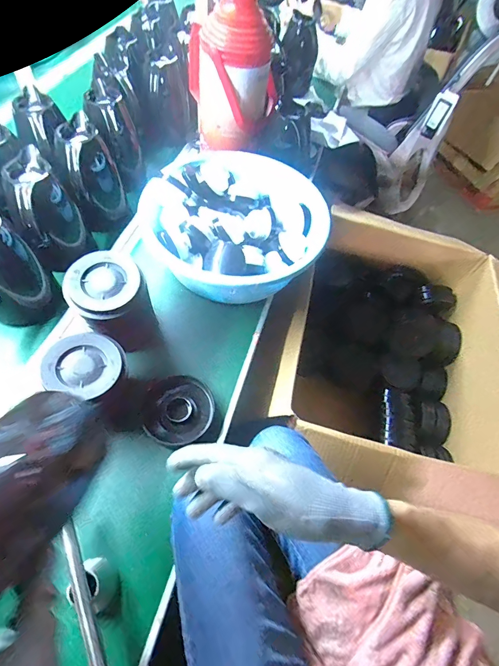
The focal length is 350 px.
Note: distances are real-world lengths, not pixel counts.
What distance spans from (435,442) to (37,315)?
976mm

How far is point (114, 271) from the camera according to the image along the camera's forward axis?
55.3 centimetres

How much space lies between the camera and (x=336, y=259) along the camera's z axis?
42.34 inches

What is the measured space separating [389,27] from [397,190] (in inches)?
19.10

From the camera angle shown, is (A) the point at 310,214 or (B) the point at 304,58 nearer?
(A) the point at 310,214

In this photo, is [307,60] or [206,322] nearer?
[206,322]

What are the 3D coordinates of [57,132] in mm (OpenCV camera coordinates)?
(-368, -384, 663)

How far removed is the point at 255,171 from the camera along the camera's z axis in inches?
31.51

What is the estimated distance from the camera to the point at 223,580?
0.41 metres

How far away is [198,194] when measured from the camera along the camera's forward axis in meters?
0.72

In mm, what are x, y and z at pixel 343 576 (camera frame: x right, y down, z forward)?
(110, 286, 419)

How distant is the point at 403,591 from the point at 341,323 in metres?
0.77

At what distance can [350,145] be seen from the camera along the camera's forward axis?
4.061 feet

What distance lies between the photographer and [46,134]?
697 millimetres

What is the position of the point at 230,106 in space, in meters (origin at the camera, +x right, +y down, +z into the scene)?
(-0.043, -0.491, 0.755)

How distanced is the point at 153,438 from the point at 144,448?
2.0 centimetres

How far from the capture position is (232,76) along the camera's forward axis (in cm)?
71.7

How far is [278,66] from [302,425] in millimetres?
874

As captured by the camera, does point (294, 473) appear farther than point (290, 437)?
No

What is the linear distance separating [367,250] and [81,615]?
1.02 metres

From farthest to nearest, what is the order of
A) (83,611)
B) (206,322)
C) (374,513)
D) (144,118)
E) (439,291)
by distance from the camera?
(439,291), (144,118), (206,322), (83,611), (374,513)

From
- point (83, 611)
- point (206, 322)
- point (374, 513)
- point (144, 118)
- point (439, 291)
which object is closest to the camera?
point (374, 513)

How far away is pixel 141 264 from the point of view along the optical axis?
68.8 cm
